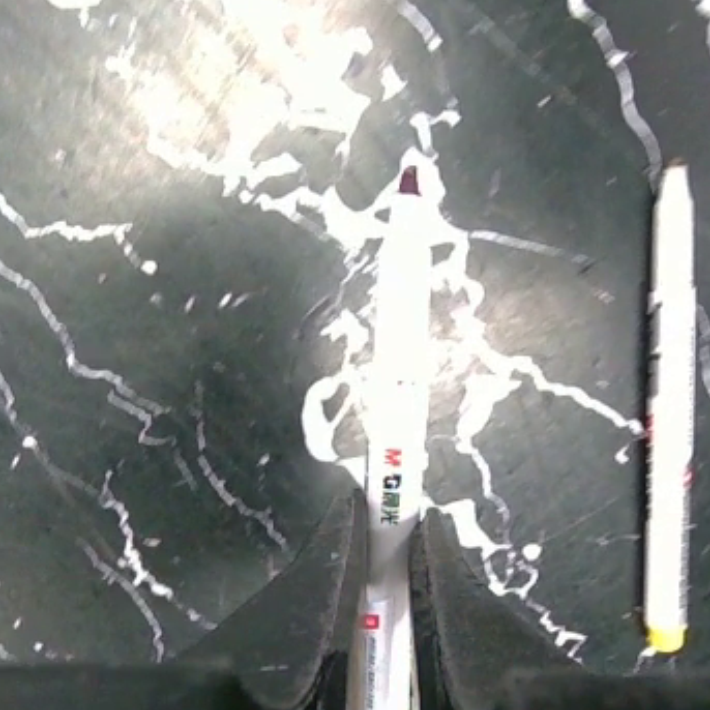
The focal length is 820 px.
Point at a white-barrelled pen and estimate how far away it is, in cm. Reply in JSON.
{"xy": [673, 212], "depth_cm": 19.7}
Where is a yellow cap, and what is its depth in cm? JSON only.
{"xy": [665, 640], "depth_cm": 22.4}
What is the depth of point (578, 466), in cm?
21.4
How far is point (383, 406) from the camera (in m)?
0.131
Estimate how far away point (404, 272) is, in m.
0.123
